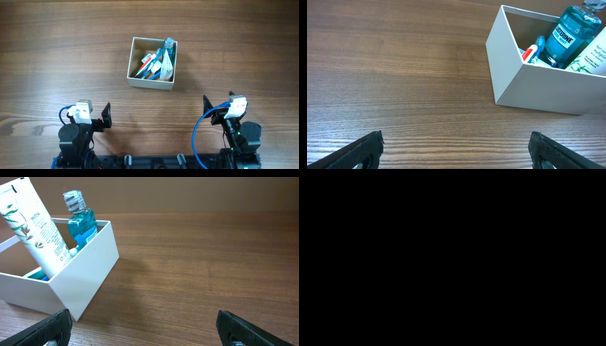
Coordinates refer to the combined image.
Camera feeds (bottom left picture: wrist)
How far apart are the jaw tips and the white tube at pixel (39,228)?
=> 19.1 cm
